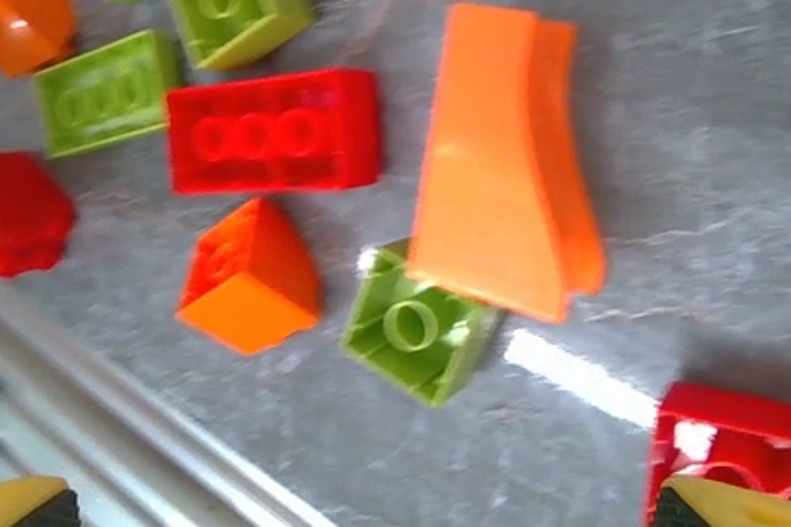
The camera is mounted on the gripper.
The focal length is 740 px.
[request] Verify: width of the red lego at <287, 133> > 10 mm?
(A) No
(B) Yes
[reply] B
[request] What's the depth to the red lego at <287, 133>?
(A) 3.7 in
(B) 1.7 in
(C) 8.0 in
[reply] C
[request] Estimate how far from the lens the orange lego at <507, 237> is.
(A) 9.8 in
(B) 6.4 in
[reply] B
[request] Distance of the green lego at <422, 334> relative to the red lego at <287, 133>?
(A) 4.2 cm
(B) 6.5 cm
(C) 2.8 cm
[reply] B
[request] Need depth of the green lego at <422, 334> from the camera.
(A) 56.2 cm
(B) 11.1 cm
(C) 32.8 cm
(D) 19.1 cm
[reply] D
